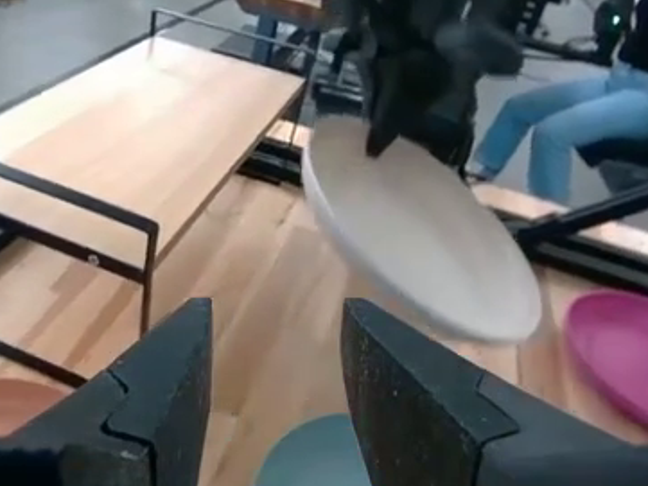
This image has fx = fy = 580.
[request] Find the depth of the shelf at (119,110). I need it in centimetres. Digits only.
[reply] 51
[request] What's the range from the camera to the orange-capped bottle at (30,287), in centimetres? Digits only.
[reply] Orange-capped bottle not visible.
